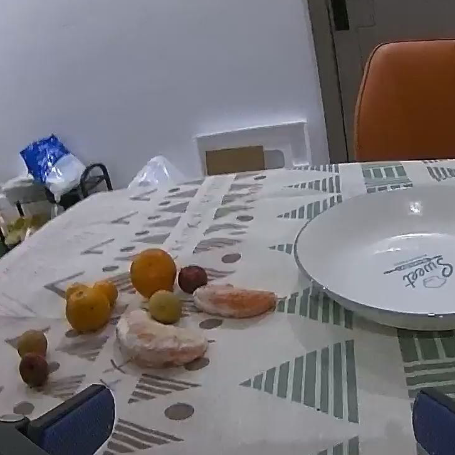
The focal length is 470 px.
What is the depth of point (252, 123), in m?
1.818
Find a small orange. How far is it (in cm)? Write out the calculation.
Location: (151, 272)
Opposite edges: (130, 279), (175, 264)
Apparent size = √((175 − 130)² + (279 − 264)²) = 47 px
Physical size ≈ 4.1 cm
Depth = focal length × physical size / apparent size = 470 × 4.1 / 47 = 41.0 cm
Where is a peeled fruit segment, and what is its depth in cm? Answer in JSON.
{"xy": [151, 343], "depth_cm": 31.9}
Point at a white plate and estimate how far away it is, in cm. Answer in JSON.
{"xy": [423, 258], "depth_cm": 37.9}
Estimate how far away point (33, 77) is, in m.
1.866
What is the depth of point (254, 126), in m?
1.820
